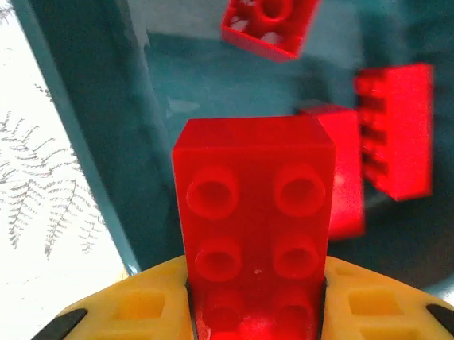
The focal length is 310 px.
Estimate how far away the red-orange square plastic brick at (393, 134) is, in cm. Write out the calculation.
True size ≈ 6.3 cm
Endpoints: (393, 67), (393, 198)
Apparent size = 198 − 67 = 131 px
Distance = focal length × true size / apparent size = 310 × 6.3 / 131 = 14.9 cm
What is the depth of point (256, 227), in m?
0.066
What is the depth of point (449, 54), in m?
0.139
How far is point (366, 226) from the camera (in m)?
0.178
